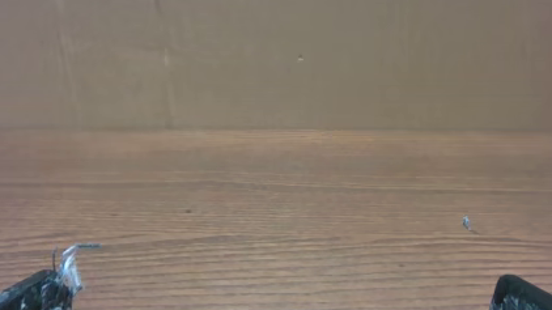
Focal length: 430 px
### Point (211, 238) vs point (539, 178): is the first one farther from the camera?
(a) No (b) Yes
a

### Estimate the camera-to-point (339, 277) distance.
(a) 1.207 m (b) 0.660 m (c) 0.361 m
c

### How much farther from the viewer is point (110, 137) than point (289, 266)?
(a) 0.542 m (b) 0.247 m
b

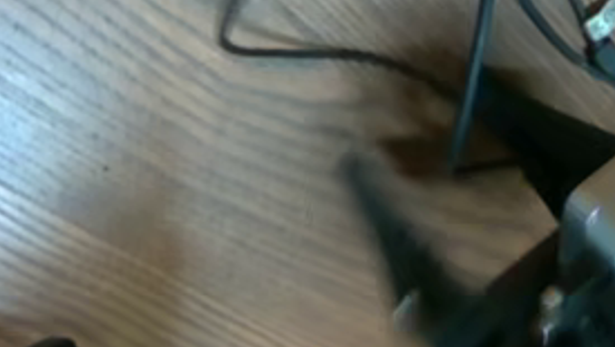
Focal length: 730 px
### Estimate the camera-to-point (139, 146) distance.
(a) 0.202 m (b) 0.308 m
b

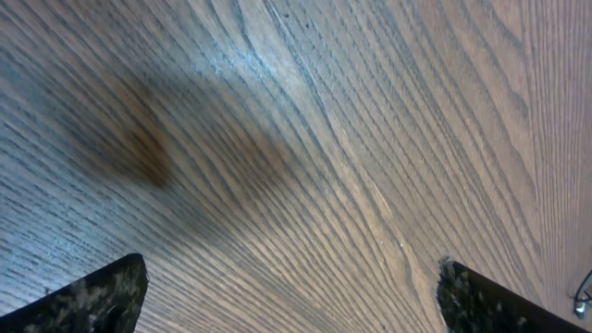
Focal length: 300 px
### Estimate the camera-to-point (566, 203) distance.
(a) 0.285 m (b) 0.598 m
a

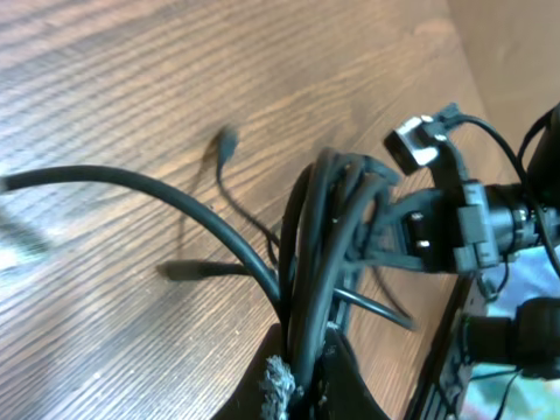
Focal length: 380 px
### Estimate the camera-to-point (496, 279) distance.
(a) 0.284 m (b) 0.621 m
b

